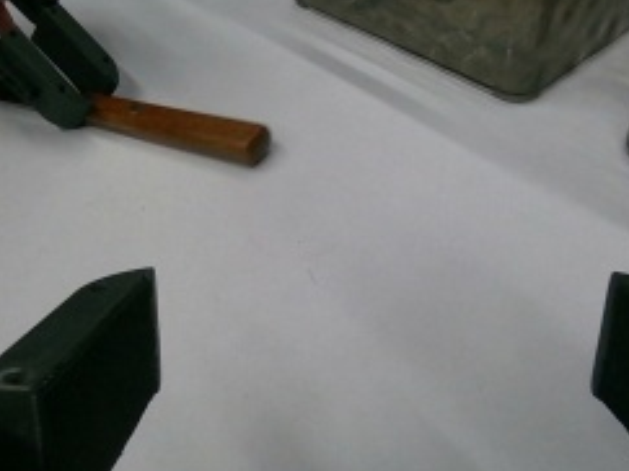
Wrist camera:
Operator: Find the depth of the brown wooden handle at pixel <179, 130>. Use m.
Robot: 0.218 m
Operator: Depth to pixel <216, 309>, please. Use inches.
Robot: 6.7 in
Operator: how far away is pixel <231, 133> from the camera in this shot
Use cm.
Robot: 21.1 cm
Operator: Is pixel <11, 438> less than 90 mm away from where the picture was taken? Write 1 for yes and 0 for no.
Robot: 1
